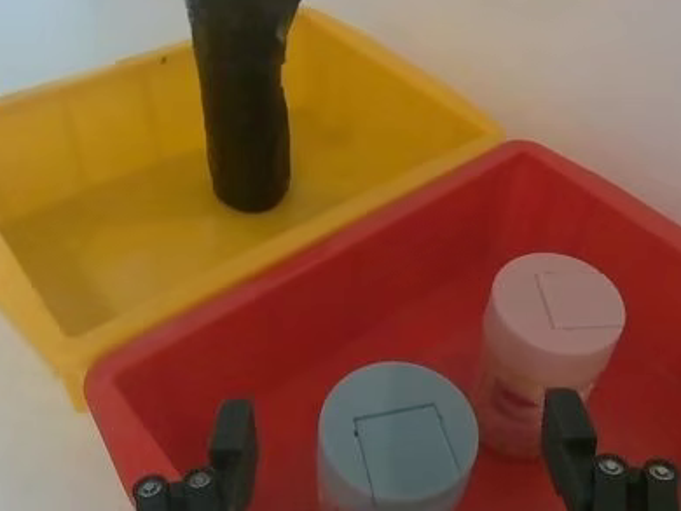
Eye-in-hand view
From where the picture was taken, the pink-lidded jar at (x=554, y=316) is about 24.4 centimetres away.
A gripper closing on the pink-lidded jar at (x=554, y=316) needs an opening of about 4.4 centimetres.
